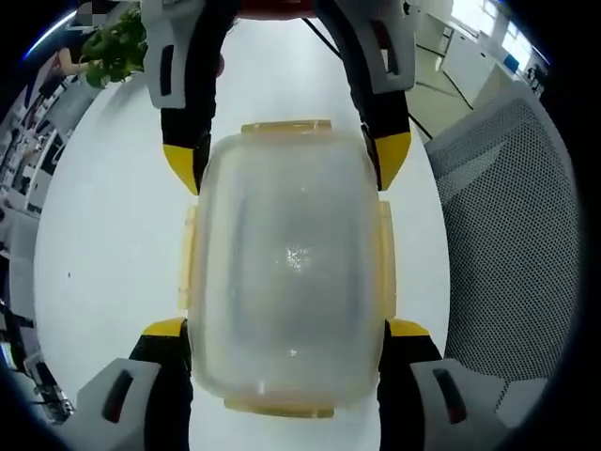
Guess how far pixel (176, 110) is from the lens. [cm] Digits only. 7.5
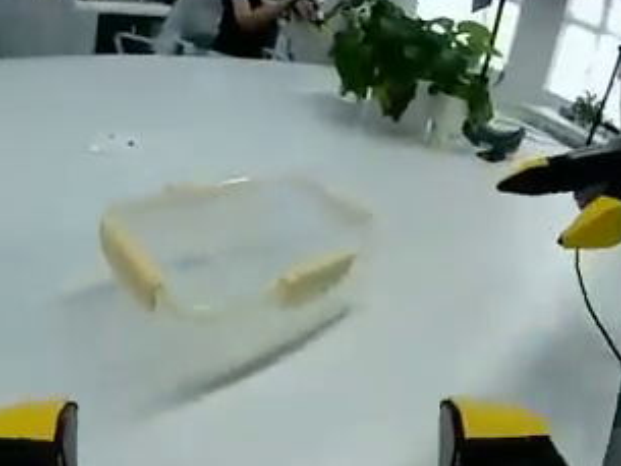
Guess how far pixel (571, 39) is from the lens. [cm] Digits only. 434.3
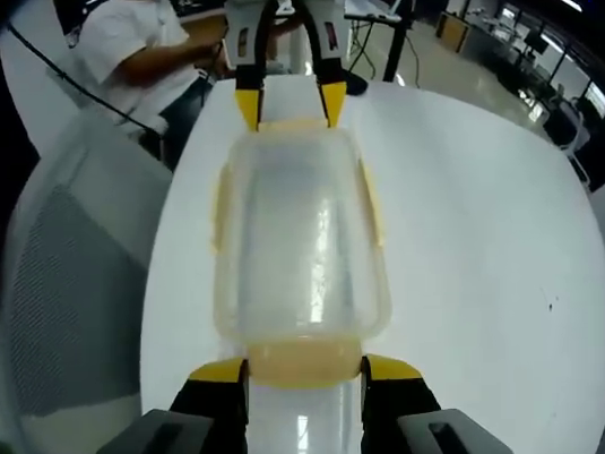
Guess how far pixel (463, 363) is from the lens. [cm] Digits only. 19.1
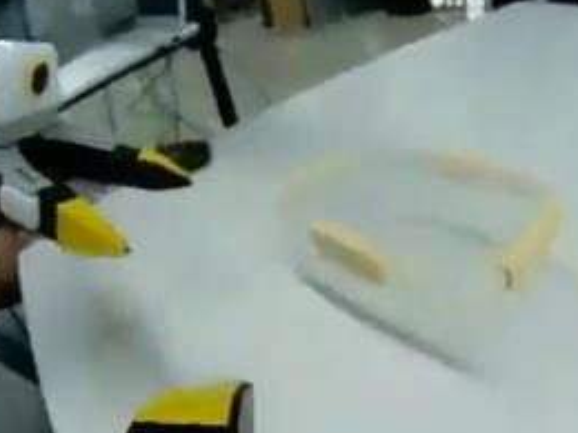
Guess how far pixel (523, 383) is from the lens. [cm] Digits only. 23.0
